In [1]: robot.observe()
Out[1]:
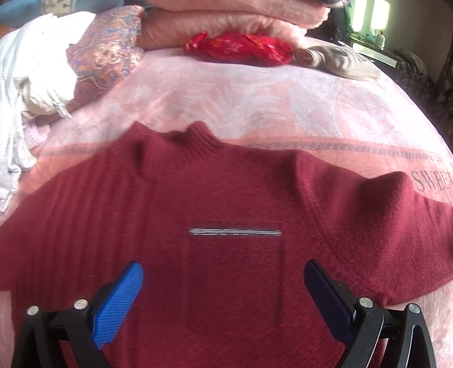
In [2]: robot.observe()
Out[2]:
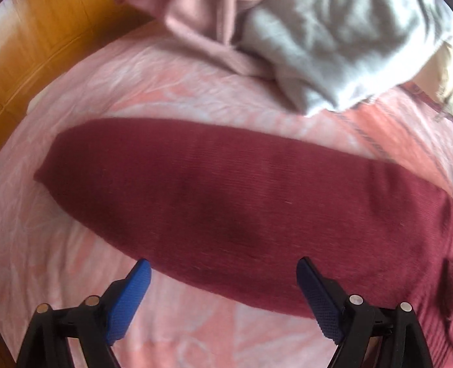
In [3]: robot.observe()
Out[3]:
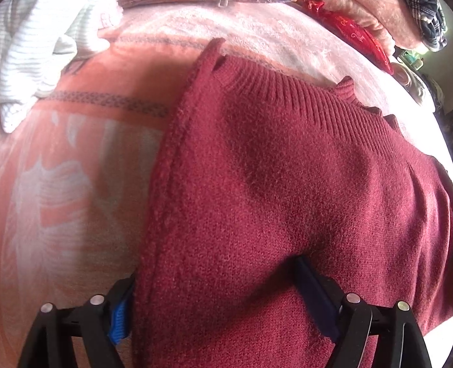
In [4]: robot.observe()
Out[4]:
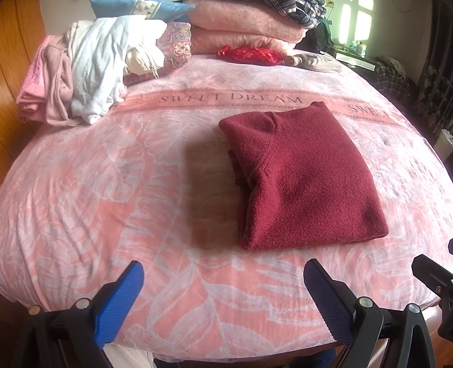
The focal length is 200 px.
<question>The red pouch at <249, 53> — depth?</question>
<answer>734mm from the camera.</answer>
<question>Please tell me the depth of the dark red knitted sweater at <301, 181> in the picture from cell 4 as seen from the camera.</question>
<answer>Close to 256mm.</answer>
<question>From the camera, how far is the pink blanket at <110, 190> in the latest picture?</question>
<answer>I'd estimate 326mm.</answer>
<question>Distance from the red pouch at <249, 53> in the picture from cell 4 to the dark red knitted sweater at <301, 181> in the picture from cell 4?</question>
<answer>Just about 746mm.</answer>
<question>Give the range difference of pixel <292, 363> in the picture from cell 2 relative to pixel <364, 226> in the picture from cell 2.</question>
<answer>Estimated -39mm.</answer>
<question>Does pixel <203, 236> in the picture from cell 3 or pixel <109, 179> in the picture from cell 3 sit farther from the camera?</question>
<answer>Pixel <109, 179> in the picture from cell 3 is more distant.</answer>
